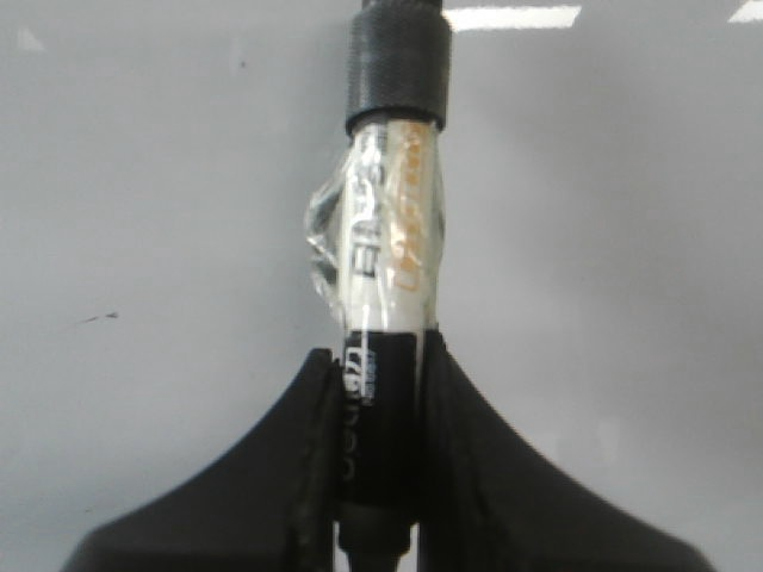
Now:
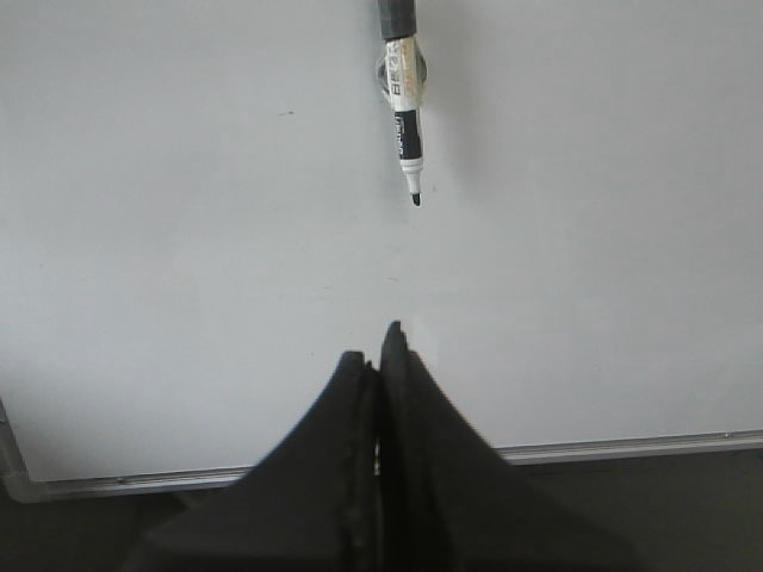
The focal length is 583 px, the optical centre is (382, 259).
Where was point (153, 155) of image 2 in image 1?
out of view
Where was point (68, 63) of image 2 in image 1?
out of view
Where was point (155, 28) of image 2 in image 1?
out of view
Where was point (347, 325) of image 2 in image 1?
out of view
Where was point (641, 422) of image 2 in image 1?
out of view
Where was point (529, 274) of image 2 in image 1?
out of view
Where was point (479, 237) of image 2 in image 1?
hidden
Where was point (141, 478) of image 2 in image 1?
out of view
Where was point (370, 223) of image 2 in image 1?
hidden
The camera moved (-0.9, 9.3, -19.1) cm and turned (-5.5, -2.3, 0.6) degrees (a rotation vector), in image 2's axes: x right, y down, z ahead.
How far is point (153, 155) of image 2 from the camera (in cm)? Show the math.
Match in image 1: out of view, so can't triangulate
Depth ~ 36.5 cm
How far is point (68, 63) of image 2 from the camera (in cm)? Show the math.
Match in image 1: out of view, so can't triangulate
Depth ~ 34.0 cm
